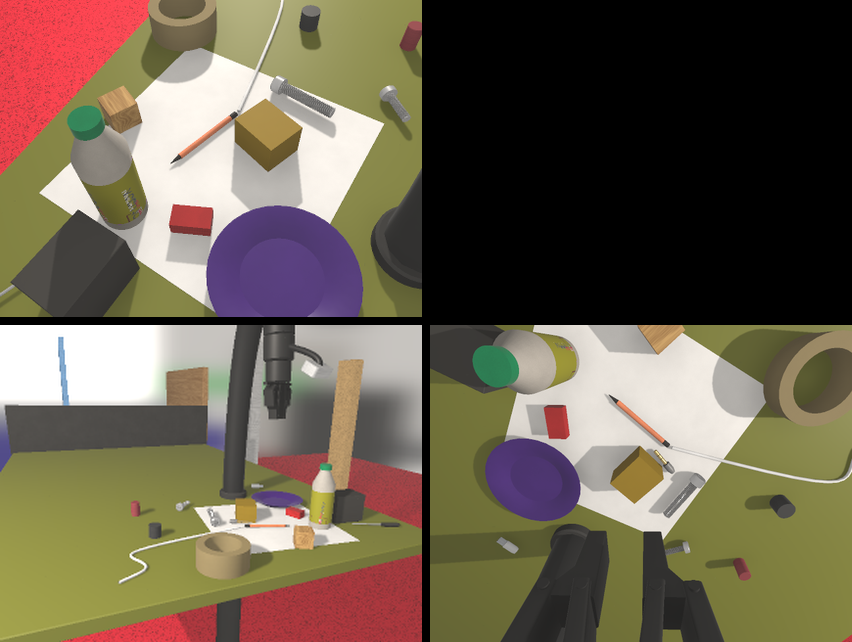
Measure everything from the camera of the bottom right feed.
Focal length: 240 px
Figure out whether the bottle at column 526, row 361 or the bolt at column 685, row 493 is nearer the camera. bottle
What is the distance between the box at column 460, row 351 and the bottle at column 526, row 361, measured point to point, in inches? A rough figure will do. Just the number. 5
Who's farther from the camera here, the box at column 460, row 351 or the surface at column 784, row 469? surface at column 784, row 469
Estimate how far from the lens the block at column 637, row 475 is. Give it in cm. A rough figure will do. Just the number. 37
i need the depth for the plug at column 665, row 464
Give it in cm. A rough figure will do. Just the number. 40
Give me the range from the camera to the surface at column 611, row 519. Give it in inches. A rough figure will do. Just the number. 19
